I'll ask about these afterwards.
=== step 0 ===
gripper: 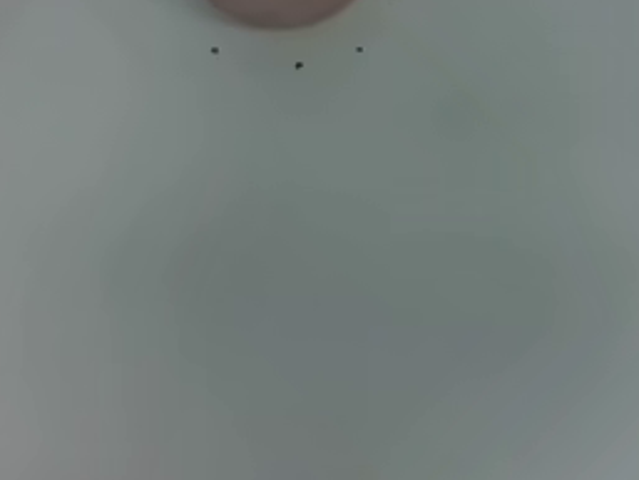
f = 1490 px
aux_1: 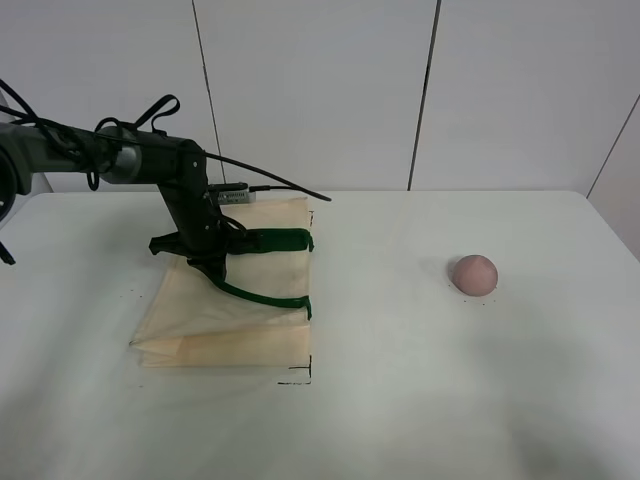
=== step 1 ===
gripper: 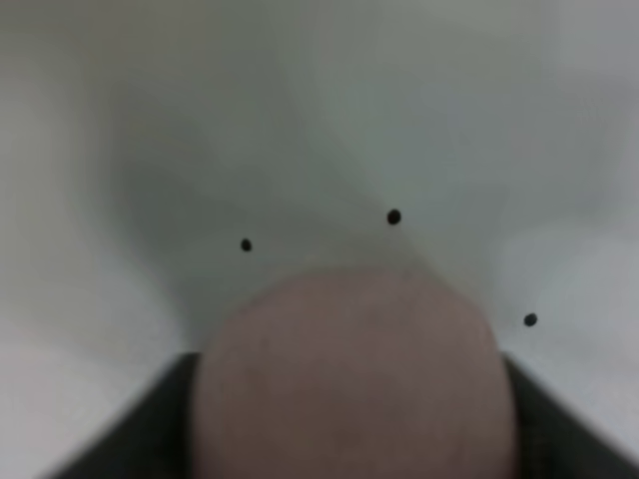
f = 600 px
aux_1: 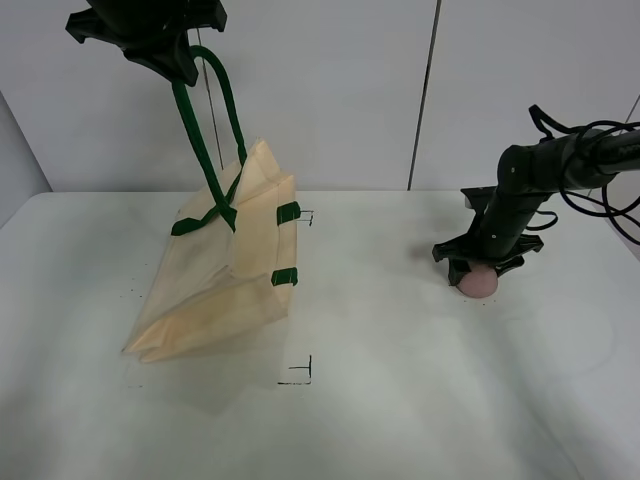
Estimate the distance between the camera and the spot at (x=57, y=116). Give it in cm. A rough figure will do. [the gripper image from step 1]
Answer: The camera sees the spot at (x=57, y=116) at a depth of 11 cm.
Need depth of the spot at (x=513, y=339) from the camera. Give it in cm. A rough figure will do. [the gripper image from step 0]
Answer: The z-distance from the camera to the spot at (x=513, y=339) is 43 cm.
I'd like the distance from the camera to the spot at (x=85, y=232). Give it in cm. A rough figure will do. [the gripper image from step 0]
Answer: The depth of the spot at (x=85, y=232) is 46 cm.
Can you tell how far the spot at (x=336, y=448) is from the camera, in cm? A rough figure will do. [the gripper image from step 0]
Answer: Seen from the camera, the spot at (x=336, y=448) lies at a depth of 41 cm.
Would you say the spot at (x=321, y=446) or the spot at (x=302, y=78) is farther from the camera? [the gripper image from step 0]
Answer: In terms of distance to the camera, between the spot at (x=321, y=446) and the spot at (x=302, y=78) the larger belongs to the spot at (x=302, y=78).
